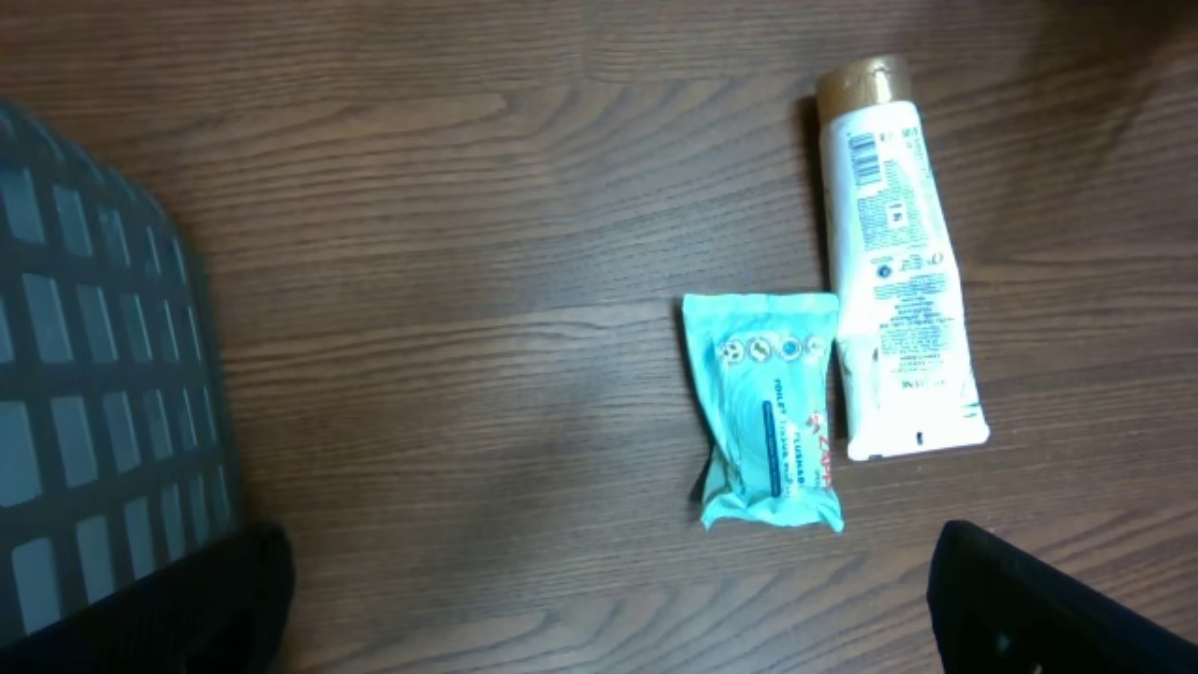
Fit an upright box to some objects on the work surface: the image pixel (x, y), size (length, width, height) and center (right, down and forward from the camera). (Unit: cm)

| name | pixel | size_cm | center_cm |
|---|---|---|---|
| white tube | [903, 347] | [20.9, 6.4, 4.6] | [15.2, -4.1, 33.2] |
| turquoise tissue packet | [760, 364] | [12.2, 8.0, 3.0] | [8.8, 3.9, 33.1] |

